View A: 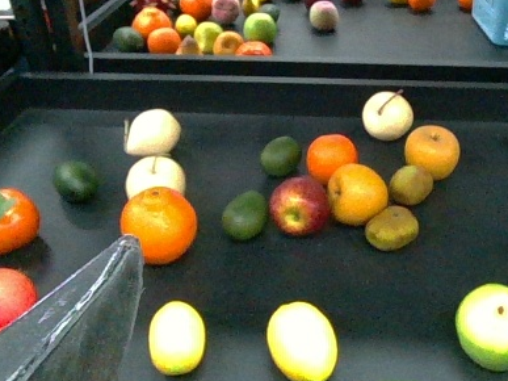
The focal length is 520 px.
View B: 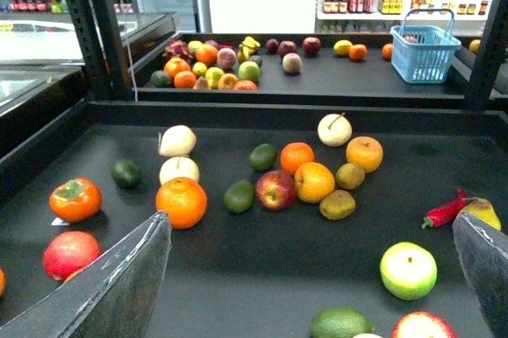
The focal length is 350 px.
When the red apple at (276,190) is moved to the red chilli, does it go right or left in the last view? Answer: right
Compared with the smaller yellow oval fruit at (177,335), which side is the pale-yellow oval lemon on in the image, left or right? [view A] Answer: right
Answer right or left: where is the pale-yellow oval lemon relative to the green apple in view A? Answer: left
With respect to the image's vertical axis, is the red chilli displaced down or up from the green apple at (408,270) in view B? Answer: up
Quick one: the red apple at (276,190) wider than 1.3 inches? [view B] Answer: Yep
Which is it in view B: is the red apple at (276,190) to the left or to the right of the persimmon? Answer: right
